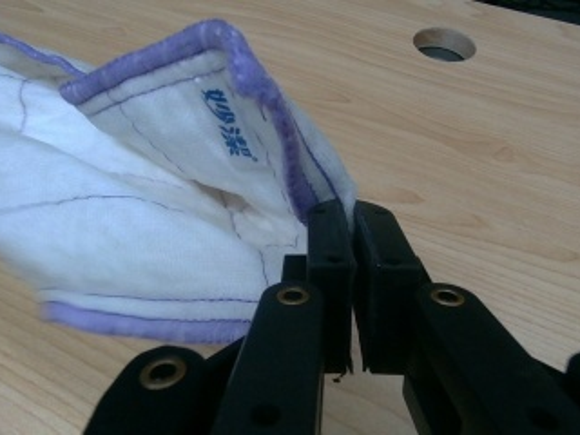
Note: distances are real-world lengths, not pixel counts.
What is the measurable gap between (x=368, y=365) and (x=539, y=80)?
0.29 m

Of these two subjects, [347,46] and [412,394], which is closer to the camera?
[412,394]

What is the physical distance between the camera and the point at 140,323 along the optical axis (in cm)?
16.1

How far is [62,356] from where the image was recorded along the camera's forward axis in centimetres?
16.9

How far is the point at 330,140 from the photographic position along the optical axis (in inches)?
9.61

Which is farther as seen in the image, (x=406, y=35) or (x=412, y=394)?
(x=406, y=35)

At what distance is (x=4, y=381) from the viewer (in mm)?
164

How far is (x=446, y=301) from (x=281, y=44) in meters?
0.28

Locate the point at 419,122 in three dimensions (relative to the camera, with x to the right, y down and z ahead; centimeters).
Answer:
(8.5, -6.2, 25.4)

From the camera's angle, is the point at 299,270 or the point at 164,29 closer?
the point at 299,270

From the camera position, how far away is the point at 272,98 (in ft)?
0.30

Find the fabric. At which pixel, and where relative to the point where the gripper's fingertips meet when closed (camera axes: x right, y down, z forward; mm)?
(122,209), offset (-82, -10, 52)

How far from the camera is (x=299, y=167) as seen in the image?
0.364ft

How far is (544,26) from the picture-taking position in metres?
0.33

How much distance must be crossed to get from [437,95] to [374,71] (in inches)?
1.95

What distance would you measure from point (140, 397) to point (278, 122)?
67 mm

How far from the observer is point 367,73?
0.29 meters

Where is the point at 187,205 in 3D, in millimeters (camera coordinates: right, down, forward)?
(-43, -5, 171)
